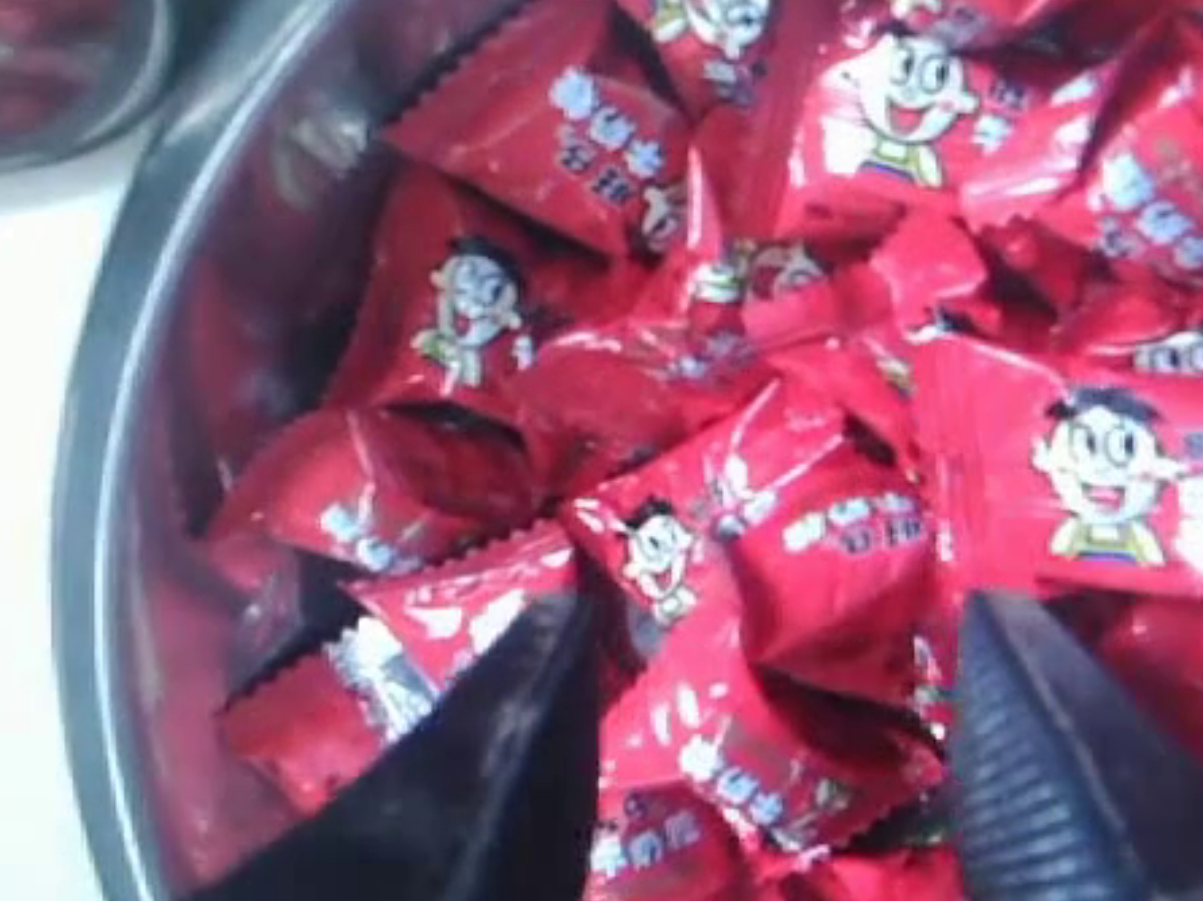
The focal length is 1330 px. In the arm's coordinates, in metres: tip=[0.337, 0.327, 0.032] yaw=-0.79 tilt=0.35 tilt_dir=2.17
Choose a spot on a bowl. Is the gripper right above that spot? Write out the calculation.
Bowl: pixel (236, 254)
Spot straight below the gripper: (853, 568)
Offset right in the picture ≈ -0.066 m
Offset up in the picture ≈ 0.030 m
Picture right, in the arm's axes = (cos(yaw), sin(yaw)) = (cos(-0.79), sin(-0.79)) = (0.704, -0.710)
Picture up, in the arm's axes = (-sin(yaw), cos(yaw)) = (0.710, 0.704)
Move = offset right × picture right + offset up × picture up = -0.066 × (0.704, -0.710) + 0.030 × (0.710, 0.704) = (-0.025, 0.068) m
New position = tip + move = (0.337, 0.327) + (-0.025, 0.068) = (0.312, 0.395) m
Distance to move = √((-0.025)² + 0.068²) = 0.072 m
Lined up (within 0.02 m)? 0.072 ≥ 0.02, so no
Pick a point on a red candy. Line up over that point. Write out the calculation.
Red candy: pixel (548, 117)
Spot straight below the gripper: (853, 568)
Offset right in the picture ≈ -0.035 m
Offset up in the picture ≈ 0.046 m
Picture right, in the arm's axes = (cos(yaw), sin(yaw)) = (cos(-0.79), sin(-0.79)) = (0.704, -0.710)
Picture up, in the arm's axes = (-sin(yaw), cos(yaw)) = (0.710, 0.704)
Move = offset right × picture right + offset up × picture up = -0.035 × (0.704, -0.710) + 0.046 × (0.710, 0.704) = (0.008, 0.057) m
New position = tip + move = (0.337, 0.327) + (0.008, 0.057) = (0.345, 0.384) m
Distance to move = √(0.008² + 0.057²) = 0.058 m
Already lined up (within 0.02 m)? 0.058 ≥ 0.02, so no
